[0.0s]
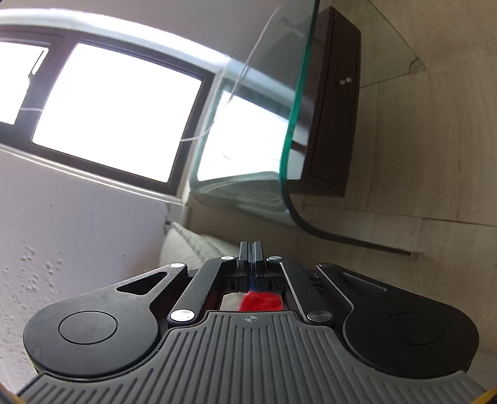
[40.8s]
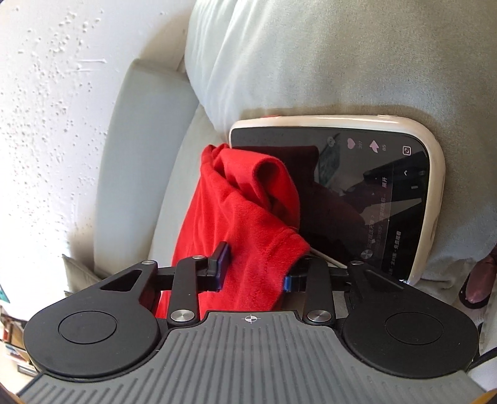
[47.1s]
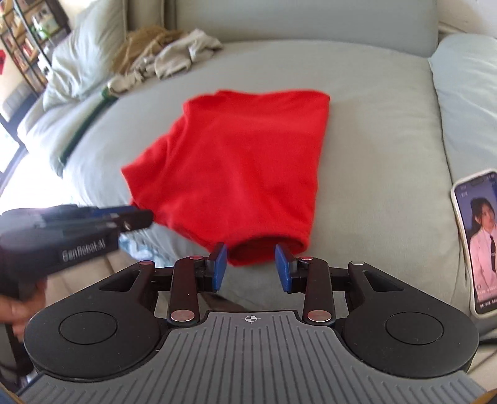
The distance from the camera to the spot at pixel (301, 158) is 9.6 inches.
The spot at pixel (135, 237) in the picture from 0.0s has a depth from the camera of 22.6 inches.
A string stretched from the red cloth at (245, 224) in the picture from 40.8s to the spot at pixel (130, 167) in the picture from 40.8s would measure 24.8 inches.
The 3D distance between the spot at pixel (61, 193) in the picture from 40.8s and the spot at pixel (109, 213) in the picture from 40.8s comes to 11.3 inches.
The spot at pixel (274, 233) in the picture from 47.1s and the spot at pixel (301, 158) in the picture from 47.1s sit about 3.7 inches from each other.
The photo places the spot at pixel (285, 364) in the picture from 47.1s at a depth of 1.6 inches.
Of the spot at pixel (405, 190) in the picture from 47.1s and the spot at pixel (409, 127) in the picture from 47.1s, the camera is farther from the spot at pixel (409, 127) in the picture from 47.1s.
